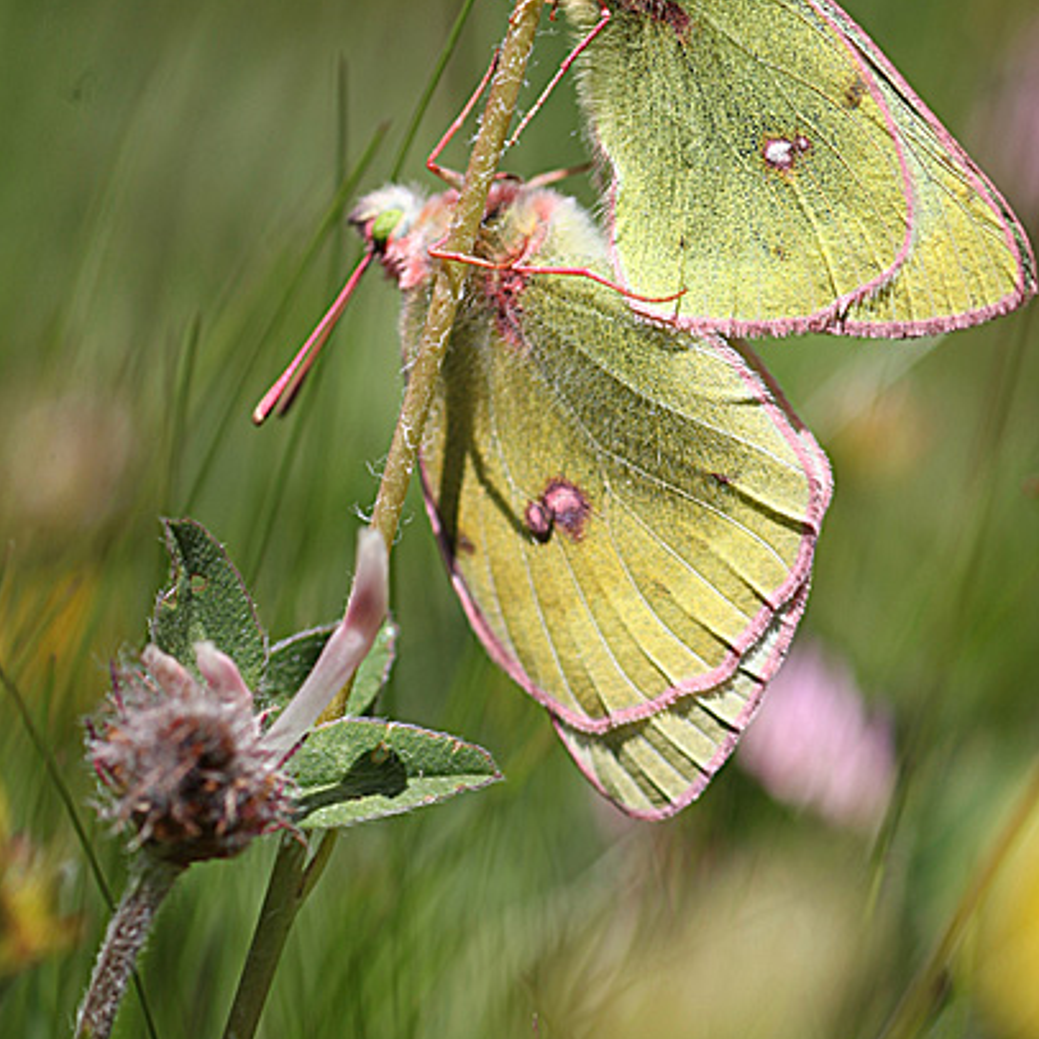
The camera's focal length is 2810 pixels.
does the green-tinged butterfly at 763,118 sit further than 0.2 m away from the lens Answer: No.
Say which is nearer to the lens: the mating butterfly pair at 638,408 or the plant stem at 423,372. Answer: plant stem
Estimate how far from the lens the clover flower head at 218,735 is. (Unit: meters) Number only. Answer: 0.106
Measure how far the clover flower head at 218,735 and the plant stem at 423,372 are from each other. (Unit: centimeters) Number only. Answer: 1.7
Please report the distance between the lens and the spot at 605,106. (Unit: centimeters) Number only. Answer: 14.1
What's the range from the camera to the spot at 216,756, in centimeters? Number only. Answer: 10.6
